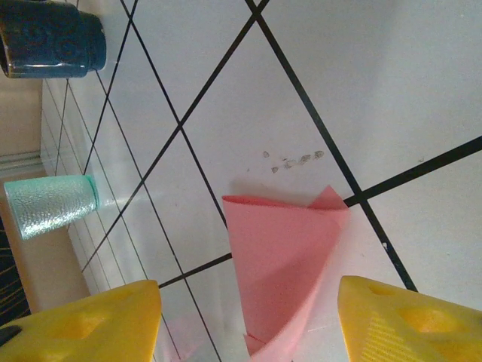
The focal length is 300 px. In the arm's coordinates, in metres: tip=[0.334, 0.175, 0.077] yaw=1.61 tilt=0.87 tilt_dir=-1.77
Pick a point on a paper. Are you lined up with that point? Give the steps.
Paper: pixel (282, 243)
Spot straight below the gripper: (353, 232)
Error right in the image ≈ -0.038 m
Error up in the image ≈ -0.018 m
Image right, in the arm's axes = (cos(yaw), sin(yaw)) = (cos(1.61), sin(1.61)) = (-0.039, 0.999)
Image up, in the arm's axes = (-sin(yaw), cos(yaw)) = (-0.999, -0.039)
Move = error right × image right + error up × image up = -0.038 × (-0.039, 0.999) + (-0.018) × (-0.999, -0.039) = (0.019, -0.037) m
New position = tip + move = (0.334, 0.175) + (0.019, -0.037) = (0.353, 0.138) m
Length of the move = √(0.019² + (-0.037)²) = 0.042 m
Lined up (within 0.02 m)? 0.042 ≥ 0.02, so no
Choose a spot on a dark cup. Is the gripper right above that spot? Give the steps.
Dark cup: pixel (50, 39)
Spot straight below the gripper: (353, 232)
Error right in the image ≈ -0.249 m
Error up in the image ≈ 0.112 m
Image right, in the arm's axes = (cos(yaw), sin(yaw)) = (cos(1.61), sin(1.61)) = (-0.039, 0.999)
Image up, in the arm's axes = (-sin(yaw), cos(yaw)) = (-0.999, -0.039)
Move = error right × image right + error up × image up = -0.249 × (-0.039, 0.999) + 0.112 × (-0.999, -0.039) = (-0.102, -0.253) m
New position = tip + move = (0.334, 0.175) + (-0.102, -0.253) = (0.232, -0.078) m
Length of the move = √((-0.102)² + (-0.253)²) = 0.273 m
Lined up (within 0.02 m)? 0.273 ≥ 0.02, so no
